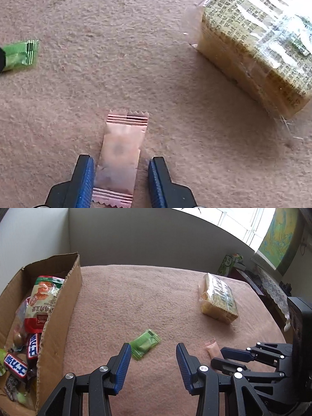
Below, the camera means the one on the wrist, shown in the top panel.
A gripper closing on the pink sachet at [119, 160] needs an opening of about 1.9 cm.
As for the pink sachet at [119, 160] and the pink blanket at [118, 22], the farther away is the pink blanket.
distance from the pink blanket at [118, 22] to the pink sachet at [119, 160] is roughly 10.2 cm
